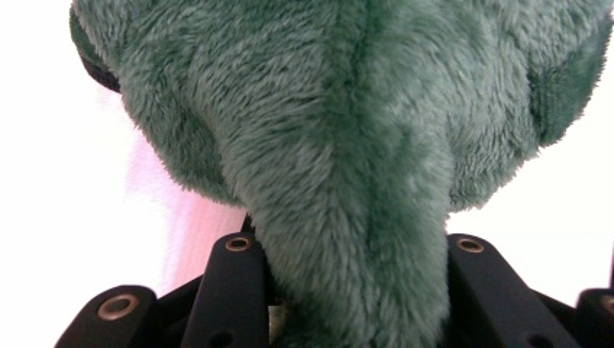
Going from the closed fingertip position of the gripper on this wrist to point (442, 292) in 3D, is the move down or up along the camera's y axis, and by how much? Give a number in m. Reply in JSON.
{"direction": "down", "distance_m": 0.017}

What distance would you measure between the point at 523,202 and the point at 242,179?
6.63 inches

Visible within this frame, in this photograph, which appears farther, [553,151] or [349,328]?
[553,151]

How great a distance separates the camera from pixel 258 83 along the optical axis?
6.7 cm

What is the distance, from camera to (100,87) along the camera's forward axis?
156 mm

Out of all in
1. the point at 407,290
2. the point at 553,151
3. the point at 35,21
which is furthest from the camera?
the point at 553,151

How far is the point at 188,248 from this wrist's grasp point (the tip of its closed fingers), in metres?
0.08

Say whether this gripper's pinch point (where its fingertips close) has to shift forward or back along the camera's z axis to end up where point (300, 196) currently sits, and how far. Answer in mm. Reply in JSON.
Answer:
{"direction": "back", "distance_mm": 47}

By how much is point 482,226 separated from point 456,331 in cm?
12.2

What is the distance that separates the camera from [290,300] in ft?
0.23

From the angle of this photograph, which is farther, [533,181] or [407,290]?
[533,181]

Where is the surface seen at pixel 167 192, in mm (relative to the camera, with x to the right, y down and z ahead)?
(-69, 9, 154)

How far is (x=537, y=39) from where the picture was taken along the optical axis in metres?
0.07

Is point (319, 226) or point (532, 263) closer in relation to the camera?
point (319, 226)

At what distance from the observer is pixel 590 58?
0.07m

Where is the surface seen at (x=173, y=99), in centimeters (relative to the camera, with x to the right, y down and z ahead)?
(-3.1, -1.8, 7.3)

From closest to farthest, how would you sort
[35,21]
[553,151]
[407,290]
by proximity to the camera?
[407,290], [35,21], [553,151]

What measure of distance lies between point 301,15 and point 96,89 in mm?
139

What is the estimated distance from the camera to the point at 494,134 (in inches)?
2.97

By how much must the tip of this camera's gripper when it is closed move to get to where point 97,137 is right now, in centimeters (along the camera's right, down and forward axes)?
(-11.3, -2.6, 4.0)

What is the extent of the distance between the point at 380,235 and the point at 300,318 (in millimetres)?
25

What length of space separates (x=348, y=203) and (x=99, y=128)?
0.478 feet

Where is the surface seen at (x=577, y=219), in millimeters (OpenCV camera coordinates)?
(151, 25, 174)

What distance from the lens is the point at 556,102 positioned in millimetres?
74

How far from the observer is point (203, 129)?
0.08m

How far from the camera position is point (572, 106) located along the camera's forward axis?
7.5 centimetres
